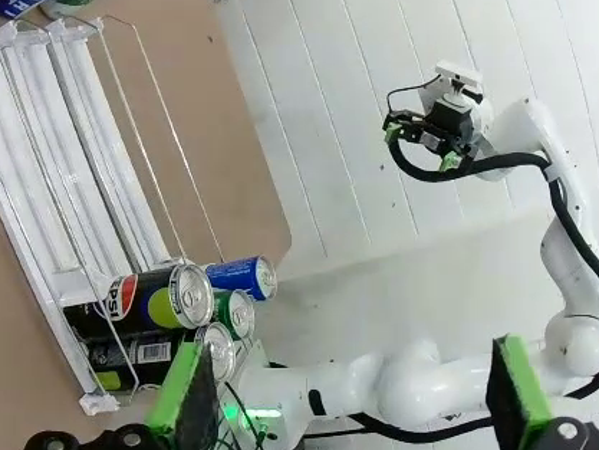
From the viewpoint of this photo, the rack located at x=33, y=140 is 459 millimetres away.
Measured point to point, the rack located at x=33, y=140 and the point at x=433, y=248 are 1694 millimetres apart.
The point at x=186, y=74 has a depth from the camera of 811 millimetres.
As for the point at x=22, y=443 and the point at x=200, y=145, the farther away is the point at x=200, y=145.
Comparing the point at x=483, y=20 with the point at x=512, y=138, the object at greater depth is the point at x=483, y=20.
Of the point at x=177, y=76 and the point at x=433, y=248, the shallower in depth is the point at x=177, y=76.
